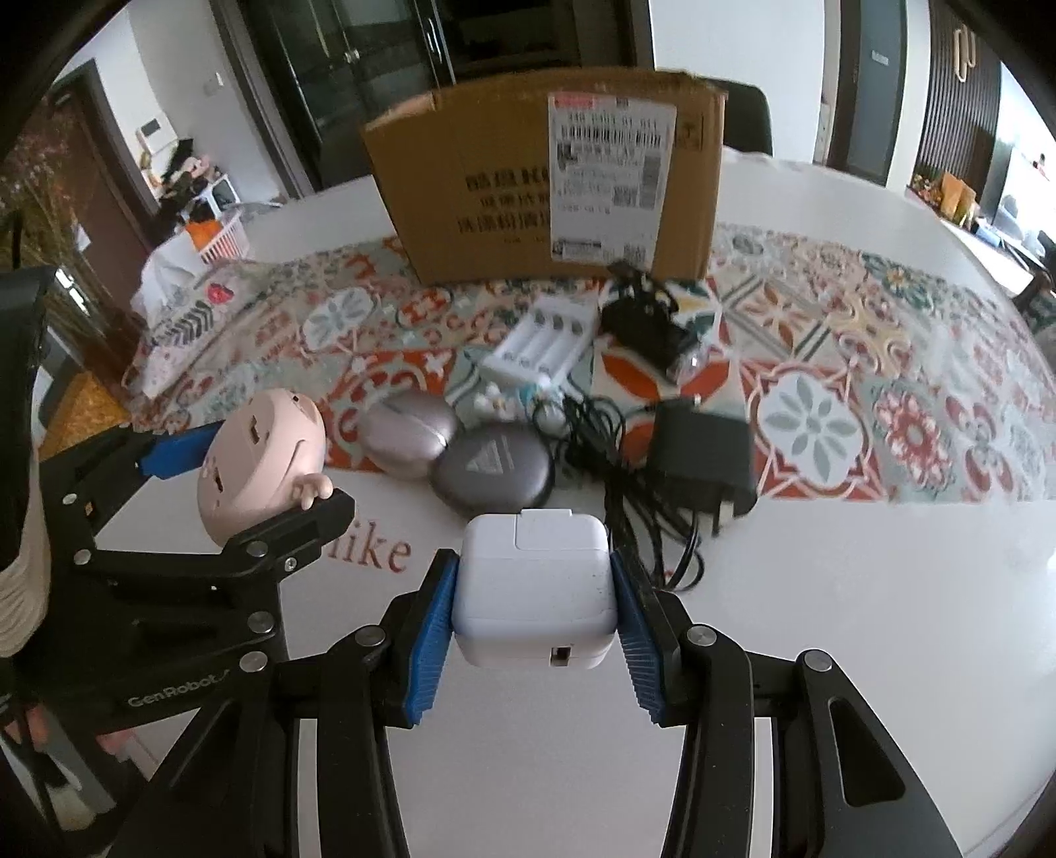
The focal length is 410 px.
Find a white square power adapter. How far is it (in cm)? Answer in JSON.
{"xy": [535, 588], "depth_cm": 10.0}
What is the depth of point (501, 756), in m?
0.145
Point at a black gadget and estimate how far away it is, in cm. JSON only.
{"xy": [644, 324], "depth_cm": 22.9}
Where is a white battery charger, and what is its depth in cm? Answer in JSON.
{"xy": [538, 344], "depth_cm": 25.2}
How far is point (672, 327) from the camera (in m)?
0.224
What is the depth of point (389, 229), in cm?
40.9
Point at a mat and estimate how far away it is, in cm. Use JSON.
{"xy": [858, 370], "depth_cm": 21.5}
